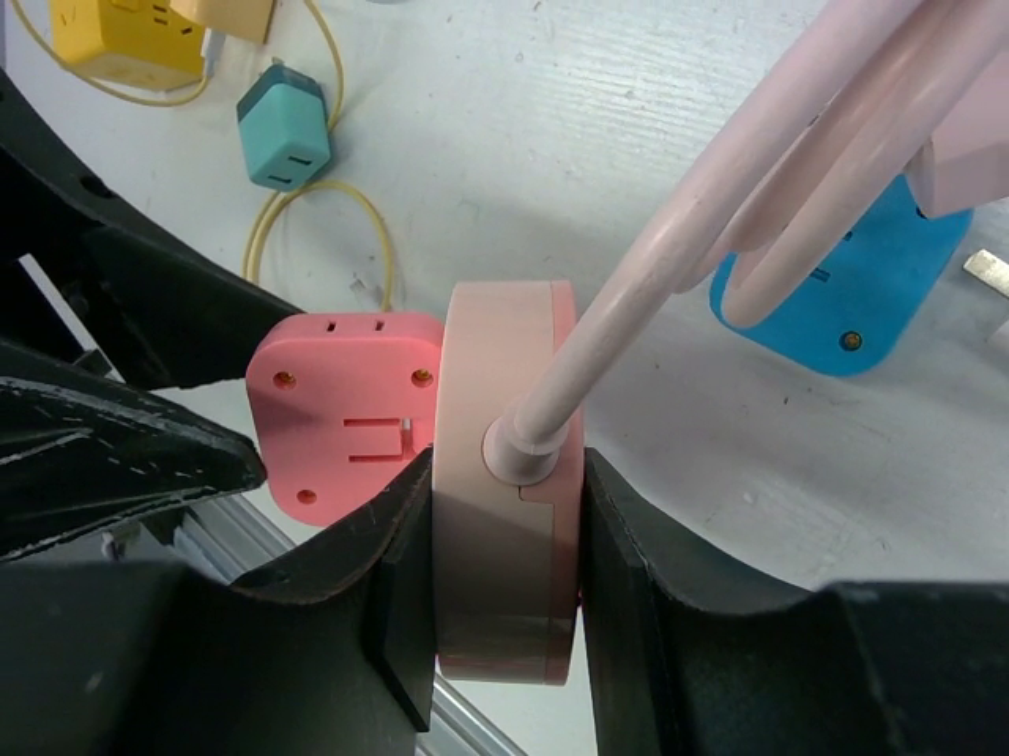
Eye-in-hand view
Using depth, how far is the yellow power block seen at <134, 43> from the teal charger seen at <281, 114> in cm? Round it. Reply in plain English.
Estimated: 11 cm.
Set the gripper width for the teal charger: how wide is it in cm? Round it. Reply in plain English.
It's about 4 cm across.
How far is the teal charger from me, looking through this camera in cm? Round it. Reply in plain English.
It's about 29 cm away.
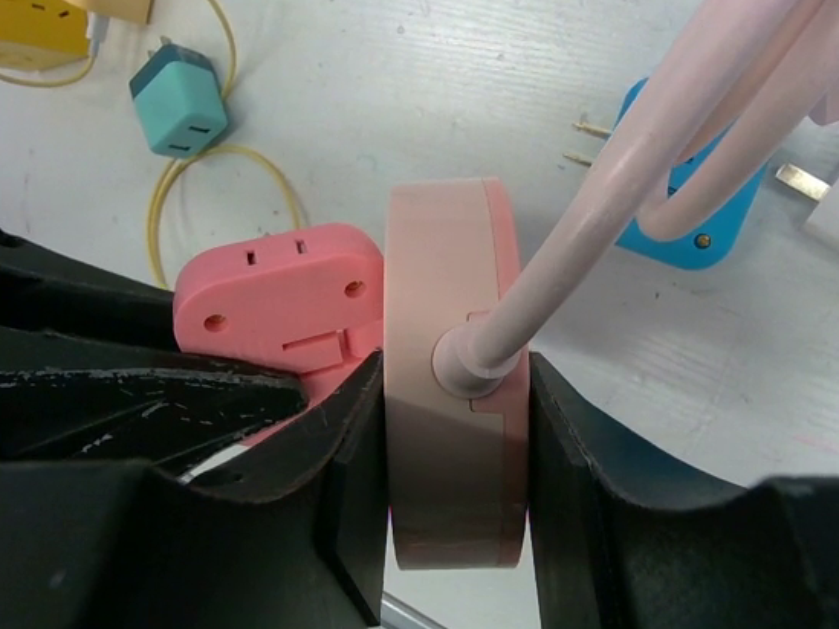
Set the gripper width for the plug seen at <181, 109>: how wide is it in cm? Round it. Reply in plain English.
It's about 4 cm across.
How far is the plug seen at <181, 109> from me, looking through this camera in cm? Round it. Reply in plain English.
It's about 30 cm away.
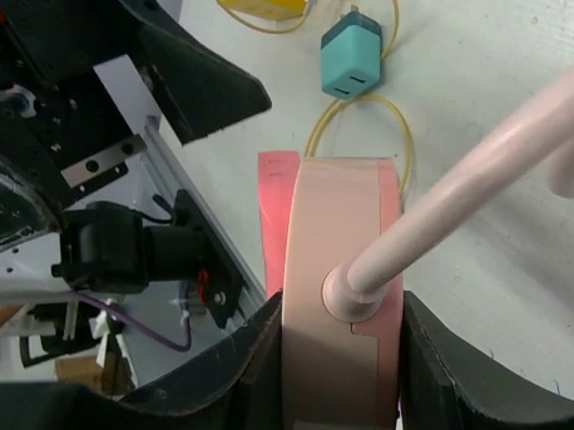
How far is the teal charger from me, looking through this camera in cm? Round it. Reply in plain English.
It's about 32 cm away.
